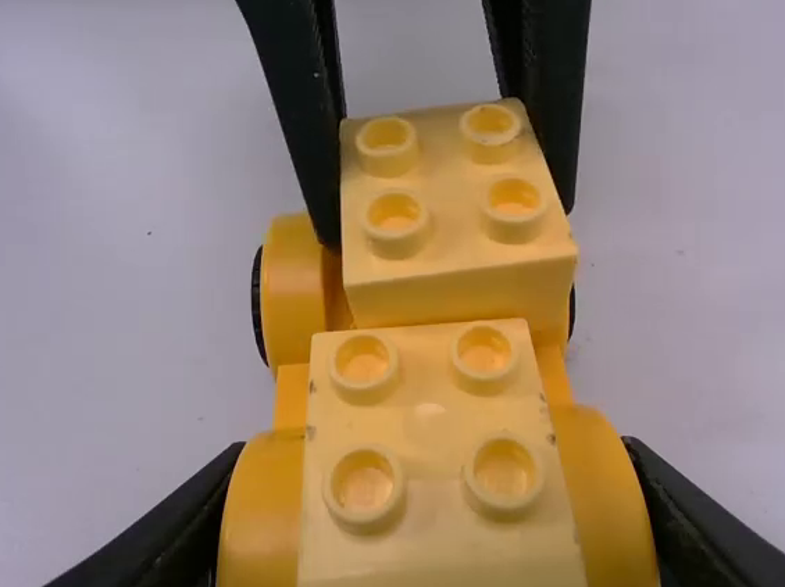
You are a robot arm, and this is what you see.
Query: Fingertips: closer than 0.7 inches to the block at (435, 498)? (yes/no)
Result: No.
